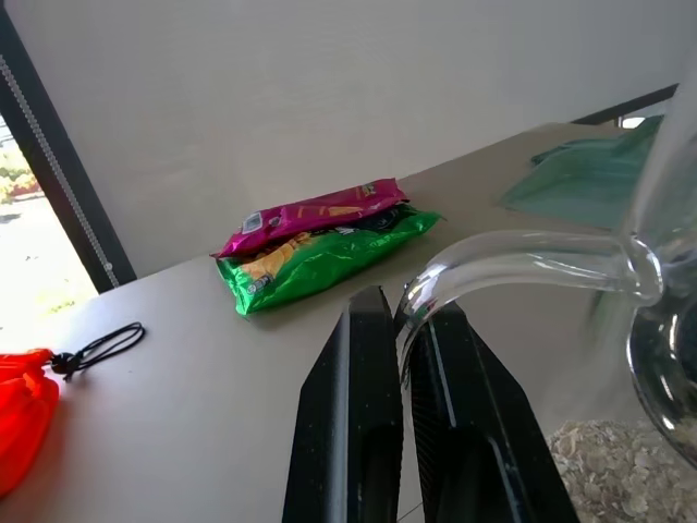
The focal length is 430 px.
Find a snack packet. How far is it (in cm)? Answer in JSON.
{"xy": [318, 258], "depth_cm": 37.6}
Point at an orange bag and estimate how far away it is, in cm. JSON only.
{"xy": [27, 392], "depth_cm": 26.6}
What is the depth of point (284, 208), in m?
0.455
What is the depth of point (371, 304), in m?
0.078
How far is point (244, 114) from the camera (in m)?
0.608
